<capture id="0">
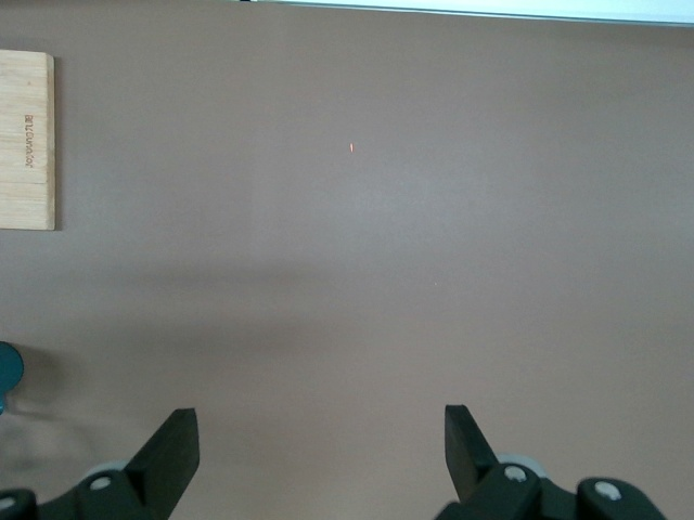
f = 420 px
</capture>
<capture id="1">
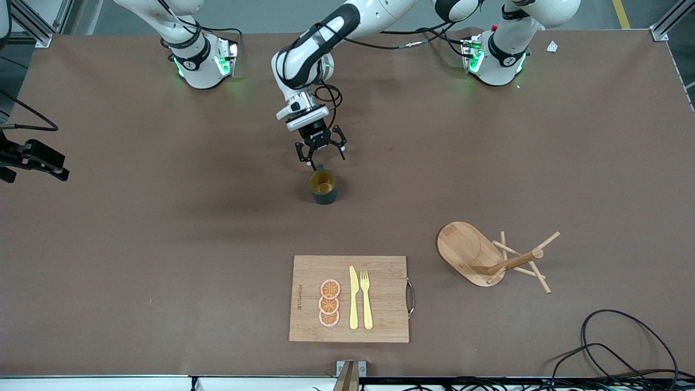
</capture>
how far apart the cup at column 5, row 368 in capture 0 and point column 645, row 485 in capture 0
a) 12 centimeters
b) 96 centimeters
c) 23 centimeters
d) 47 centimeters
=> b
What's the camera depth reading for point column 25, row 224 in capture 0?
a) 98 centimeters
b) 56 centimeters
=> b
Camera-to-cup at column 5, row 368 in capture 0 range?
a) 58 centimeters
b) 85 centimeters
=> a
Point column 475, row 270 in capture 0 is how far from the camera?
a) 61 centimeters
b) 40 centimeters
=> a
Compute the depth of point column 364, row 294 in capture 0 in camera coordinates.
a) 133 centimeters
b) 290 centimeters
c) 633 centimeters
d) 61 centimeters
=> d
